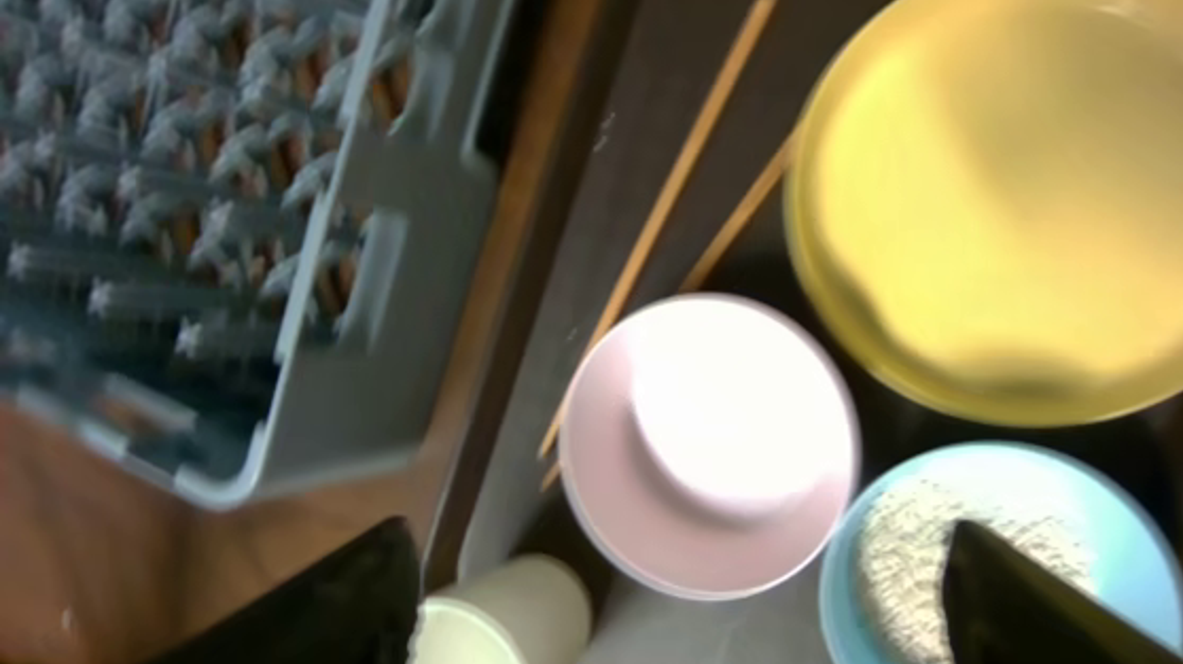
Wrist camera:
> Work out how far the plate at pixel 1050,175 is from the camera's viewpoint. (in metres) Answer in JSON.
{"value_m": 0.28}
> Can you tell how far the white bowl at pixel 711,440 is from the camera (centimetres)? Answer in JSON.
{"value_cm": 32}
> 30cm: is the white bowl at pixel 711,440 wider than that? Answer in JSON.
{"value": false}
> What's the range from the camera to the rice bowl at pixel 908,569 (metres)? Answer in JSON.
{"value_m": 0.28}
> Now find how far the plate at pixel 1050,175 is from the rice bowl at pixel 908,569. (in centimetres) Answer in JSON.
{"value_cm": 17}
